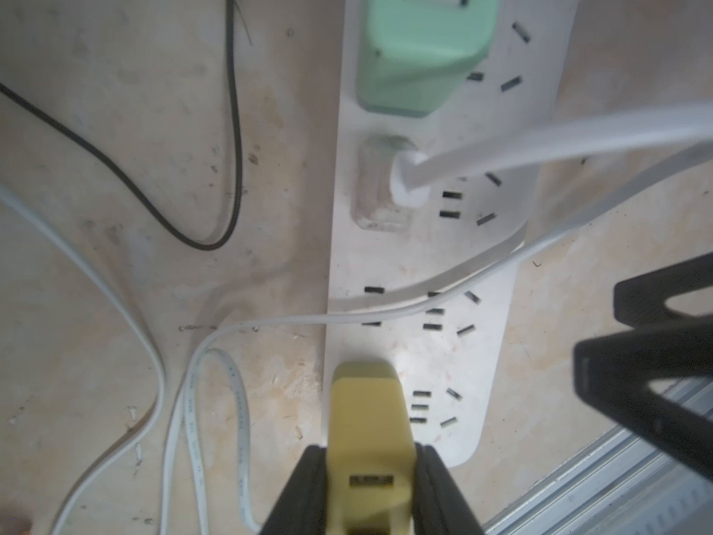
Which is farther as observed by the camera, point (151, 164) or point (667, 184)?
point (667, 184)

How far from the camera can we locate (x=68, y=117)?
0.332 feet

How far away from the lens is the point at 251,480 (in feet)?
0.503

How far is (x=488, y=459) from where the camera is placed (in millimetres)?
185

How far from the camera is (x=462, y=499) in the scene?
0.206 ft

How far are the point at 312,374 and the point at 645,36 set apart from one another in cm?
20.8

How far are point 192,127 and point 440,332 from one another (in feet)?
0.383

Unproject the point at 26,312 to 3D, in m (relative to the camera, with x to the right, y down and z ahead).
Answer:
(-0.128, 0.016, 0.114)

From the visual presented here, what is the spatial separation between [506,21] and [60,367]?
20.2 cm

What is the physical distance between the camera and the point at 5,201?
103mm

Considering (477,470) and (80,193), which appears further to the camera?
(477,470)

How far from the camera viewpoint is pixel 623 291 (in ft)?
0.378

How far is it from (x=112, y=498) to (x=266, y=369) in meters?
0.094

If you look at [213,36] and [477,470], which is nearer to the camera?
[213,36]

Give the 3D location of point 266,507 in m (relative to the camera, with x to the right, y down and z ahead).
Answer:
(-0.048, 0.121, 0.158)

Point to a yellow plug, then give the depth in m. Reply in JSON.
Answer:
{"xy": [369, 417], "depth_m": 0.083}

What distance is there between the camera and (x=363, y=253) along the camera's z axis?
0.340ft

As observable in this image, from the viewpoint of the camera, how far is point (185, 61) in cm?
10.4

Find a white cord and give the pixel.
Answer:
[403, 185]

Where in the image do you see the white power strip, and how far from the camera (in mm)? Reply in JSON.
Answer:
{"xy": [427, 260], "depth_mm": 106}

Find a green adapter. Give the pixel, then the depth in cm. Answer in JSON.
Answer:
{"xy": [422, 51], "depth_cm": 5.8}
